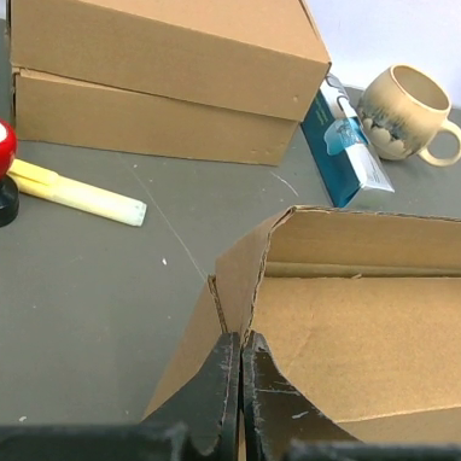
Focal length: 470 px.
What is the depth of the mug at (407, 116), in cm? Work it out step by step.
Physical span ≈ 12.0 cm
Edge pixels: (388, 69), (426, 161)
Span in pixels = √((426 − 388)² + (161 − 69)²) = 100 px
Depth = focal length × physical span ÷ span in pixels = 470 × 12.0 ÷ 100 = 56.4 cm
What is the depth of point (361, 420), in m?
0.157
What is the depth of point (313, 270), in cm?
18.3
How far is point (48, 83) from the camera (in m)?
0.365
